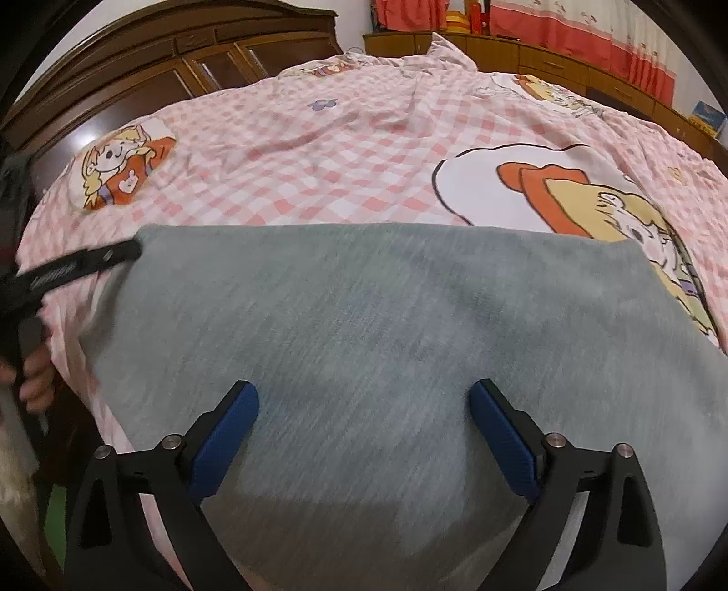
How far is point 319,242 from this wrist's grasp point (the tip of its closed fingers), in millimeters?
76

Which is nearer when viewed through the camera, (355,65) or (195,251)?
(195,251)

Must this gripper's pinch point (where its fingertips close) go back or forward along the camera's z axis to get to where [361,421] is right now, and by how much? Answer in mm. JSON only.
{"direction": "back", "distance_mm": 31}

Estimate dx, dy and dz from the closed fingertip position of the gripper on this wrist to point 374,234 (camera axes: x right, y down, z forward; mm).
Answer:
(3, -72, 10)

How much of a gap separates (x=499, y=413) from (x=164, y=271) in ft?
0.690

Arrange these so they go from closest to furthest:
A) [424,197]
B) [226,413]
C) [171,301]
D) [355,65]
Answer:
1. [226,413]
2. [171,301]
3. [424,197]
4. [355,65]

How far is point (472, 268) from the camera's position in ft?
0.394

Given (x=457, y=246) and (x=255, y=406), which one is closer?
(x=255, y=406)

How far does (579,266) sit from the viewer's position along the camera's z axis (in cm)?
10.9

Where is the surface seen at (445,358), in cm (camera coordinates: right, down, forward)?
(3.1, 2.1, 10.4)

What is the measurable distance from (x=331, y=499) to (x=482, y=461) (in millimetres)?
58

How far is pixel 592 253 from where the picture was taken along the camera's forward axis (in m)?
0.109

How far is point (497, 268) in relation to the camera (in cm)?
11.8

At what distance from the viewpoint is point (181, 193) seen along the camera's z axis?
0.260 meters

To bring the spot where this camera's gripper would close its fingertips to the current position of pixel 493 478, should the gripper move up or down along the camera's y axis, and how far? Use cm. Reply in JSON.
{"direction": "down", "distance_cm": 2.6}

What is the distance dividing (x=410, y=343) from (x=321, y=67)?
30.85 inches

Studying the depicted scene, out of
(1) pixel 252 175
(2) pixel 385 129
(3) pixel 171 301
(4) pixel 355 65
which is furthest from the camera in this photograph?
(4) pixel 355 65

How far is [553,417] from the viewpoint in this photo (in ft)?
0.273

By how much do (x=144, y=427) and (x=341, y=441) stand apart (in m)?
0.123

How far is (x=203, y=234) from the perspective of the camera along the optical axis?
0.173m

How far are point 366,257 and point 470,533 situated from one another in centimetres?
13.0

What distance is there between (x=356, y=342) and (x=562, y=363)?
87 mm

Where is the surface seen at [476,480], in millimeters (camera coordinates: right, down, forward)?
(40, 63, 81)

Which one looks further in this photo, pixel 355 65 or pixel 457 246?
pixel 355 65

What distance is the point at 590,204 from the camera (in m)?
0.168

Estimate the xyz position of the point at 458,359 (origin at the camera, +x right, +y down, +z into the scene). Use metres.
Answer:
(0.036, 0.021, 0.103)

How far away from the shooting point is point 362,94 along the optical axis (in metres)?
0.397
